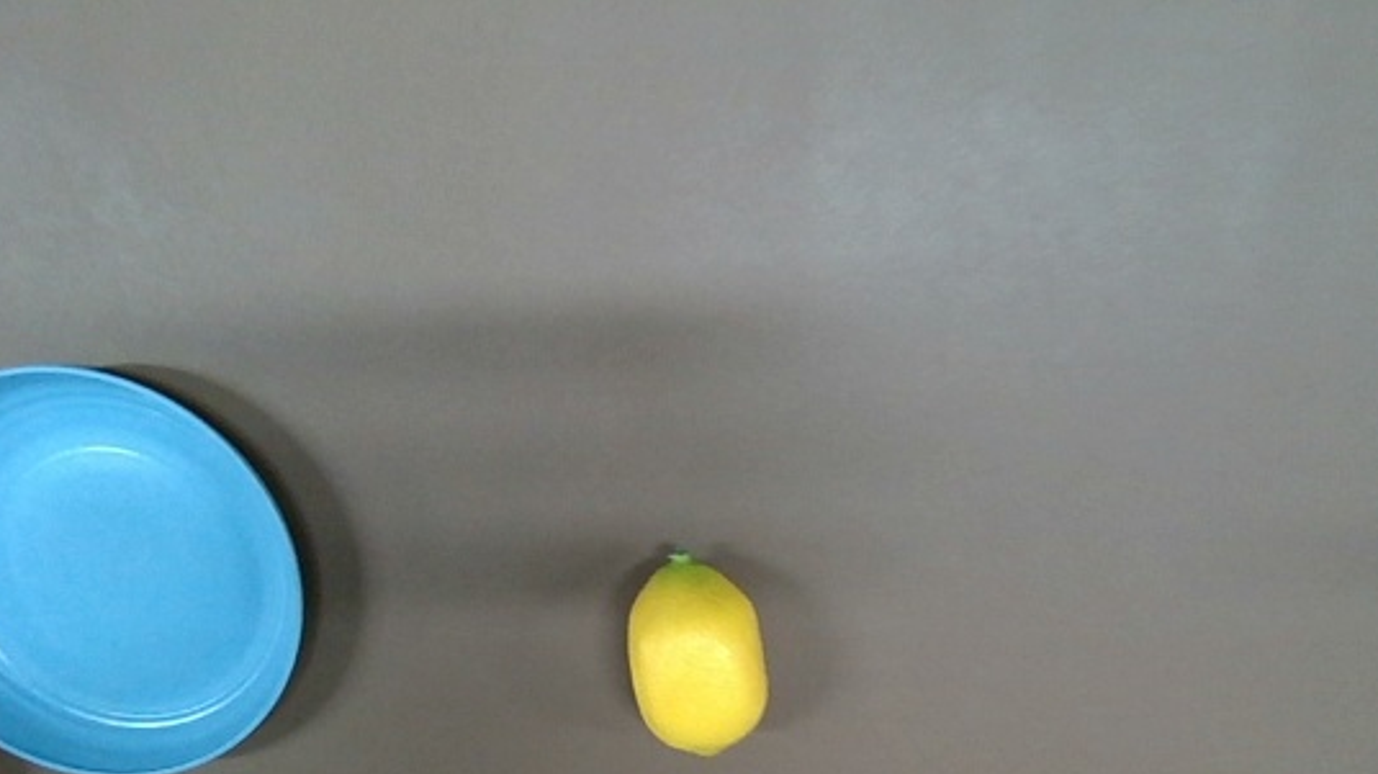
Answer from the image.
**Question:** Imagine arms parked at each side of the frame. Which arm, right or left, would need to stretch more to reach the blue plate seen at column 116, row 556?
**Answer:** Right

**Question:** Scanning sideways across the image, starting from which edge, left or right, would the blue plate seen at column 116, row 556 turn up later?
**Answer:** Right

